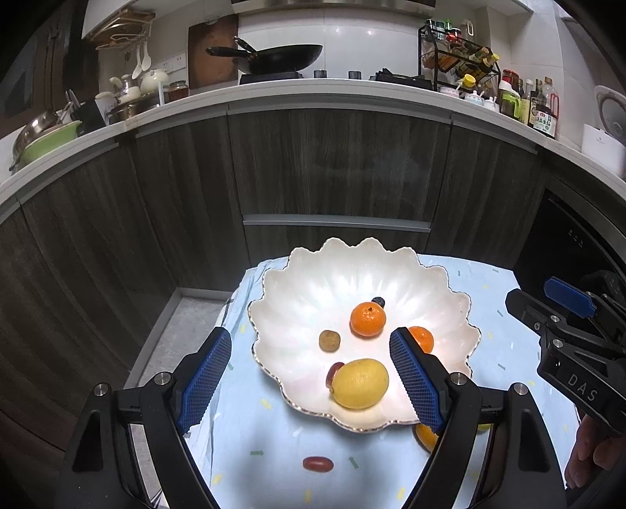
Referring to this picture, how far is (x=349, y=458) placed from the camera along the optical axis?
0.19 metres

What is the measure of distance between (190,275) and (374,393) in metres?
0.89

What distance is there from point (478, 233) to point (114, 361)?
4.201 feet

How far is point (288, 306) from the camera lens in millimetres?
325

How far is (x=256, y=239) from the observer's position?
760 millimetres

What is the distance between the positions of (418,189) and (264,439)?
2.186 ft

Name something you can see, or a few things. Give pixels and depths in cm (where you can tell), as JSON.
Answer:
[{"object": "white scalloped bowl", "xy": [297, 301], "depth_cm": 33.8}, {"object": "red grape tomato", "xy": [318, 463], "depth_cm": 17.8}, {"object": "wok", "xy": [282, 58]}, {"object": "small brown fruit", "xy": [330, 340], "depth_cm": 28.5}, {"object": "lemon", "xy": [360, 384], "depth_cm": 20.8}]

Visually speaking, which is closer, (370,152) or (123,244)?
(370,152)

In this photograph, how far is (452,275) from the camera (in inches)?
16.00

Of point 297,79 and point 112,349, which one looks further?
point 112,349

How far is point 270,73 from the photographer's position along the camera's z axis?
612 millimetres

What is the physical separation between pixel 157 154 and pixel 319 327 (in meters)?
0.70

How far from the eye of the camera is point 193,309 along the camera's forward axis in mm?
973

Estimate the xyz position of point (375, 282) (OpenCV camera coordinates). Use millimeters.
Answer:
(105, 24, 373)

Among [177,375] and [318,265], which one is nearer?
[177,375]

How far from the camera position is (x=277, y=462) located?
0.19 m

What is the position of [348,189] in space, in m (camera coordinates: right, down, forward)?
(0.106, -0.213, 0.628)

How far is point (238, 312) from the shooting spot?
1.112 ft
